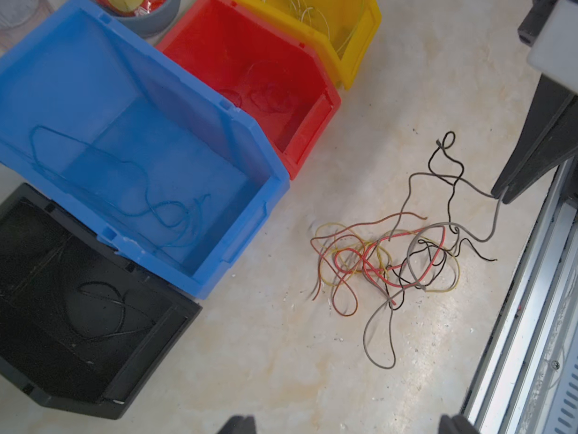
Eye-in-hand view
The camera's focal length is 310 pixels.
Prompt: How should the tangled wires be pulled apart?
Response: Gently, one strand at a time

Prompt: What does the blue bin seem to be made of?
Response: It seems to be made of plastic.

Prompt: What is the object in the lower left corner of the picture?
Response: It is a black open bin.

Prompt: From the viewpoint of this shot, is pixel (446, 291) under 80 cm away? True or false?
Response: true

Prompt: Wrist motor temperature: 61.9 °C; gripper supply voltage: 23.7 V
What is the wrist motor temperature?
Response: 61.9 °C

